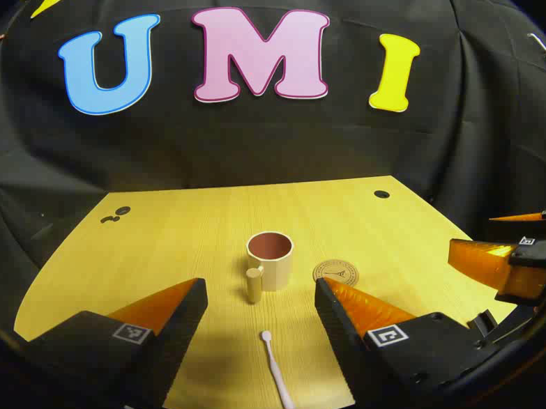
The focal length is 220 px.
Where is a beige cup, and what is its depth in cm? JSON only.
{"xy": [269, 245], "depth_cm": 38.6}
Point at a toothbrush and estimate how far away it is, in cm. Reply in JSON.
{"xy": [266, 334], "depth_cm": 27.2}
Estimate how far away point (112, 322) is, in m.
0.06
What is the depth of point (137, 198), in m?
0.66
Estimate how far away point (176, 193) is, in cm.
69.3
